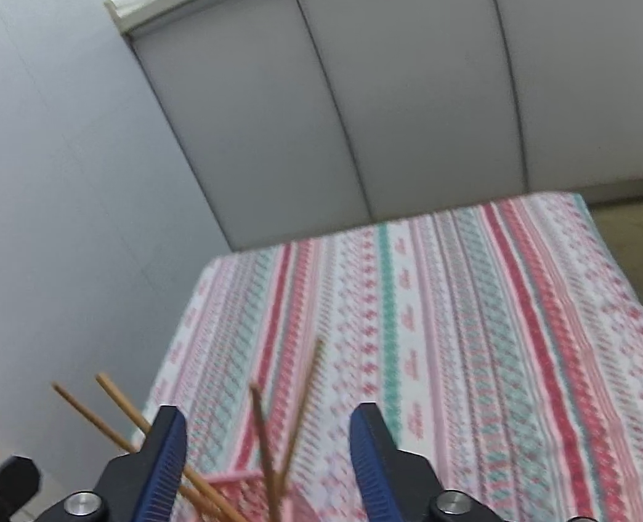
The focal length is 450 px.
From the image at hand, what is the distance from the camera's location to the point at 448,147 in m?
1.00

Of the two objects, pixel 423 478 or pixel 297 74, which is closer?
pixel 423 478

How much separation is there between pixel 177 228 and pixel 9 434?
574mm

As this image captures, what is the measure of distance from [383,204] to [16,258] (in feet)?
2.64

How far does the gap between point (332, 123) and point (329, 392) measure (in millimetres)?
681

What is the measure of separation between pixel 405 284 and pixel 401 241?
0.294 feet

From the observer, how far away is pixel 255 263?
70.2 centimetres

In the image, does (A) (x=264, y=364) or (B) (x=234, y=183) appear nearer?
(A) (x=264, y=364)

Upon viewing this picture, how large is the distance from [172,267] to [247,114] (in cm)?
37.4

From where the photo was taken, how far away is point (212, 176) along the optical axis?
41.95 inches

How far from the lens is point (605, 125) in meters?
0.93

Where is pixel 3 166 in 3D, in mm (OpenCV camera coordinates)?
(-453, -147, 538)

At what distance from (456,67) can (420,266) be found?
55.1cm

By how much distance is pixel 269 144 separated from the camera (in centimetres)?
101.6

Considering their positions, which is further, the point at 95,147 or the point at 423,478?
the point at 95,147

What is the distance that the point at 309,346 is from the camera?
52.6 centimetres

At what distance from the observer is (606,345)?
39.4 centimetres

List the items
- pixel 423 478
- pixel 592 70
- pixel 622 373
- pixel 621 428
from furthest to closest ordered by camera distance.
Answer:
1. pixel 592 70
2. pixel 622 373
3. pixel 621 428
4. pixel 423 478

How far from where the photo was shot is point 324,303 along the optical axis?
58.1cm

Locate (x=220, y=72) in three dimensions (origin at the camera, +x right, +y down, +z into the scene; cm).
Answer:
(-20.9, -41.1, 91.7)

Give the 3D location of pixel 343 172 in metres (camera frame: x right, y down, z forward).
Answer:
(0.052, -0.206, 1.051)

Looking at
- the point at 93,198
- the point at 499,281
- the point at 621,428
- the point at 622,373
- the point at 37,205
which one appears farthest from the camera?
the point at 93,198

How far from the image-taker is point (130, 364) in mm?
749
